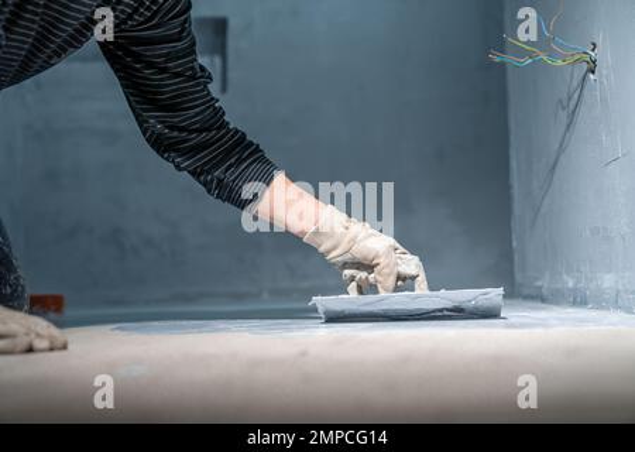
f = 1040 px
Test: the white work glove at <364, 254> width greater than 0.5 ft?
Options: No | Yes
No
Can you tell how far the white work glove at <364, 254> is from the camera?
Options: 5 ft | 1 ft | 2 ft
5 ft
